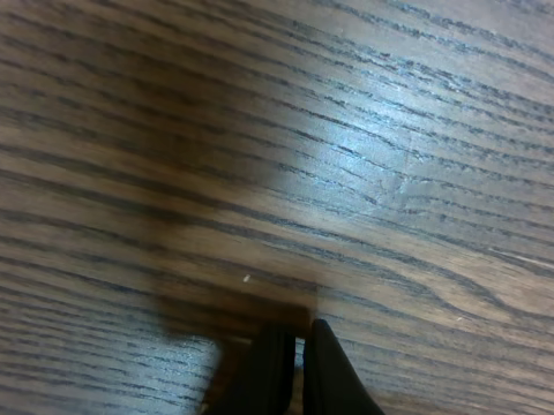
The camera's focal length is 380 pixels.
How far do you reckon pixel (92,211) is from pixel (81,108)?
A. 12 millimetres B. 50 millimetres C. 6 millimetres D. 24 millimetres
D.
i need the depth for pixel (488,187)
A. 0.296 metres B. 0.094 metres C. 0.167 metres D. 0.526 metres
B.
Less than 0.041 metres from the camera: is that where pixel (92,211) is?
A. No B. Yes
A.
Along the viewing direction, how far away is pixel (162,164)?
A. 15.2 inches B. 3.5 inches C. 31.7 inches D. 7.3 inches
B.
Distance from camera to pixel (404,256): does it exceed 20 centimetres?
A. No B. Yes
A.
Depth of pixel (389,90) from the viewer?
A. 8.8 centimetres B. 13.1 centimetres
A.
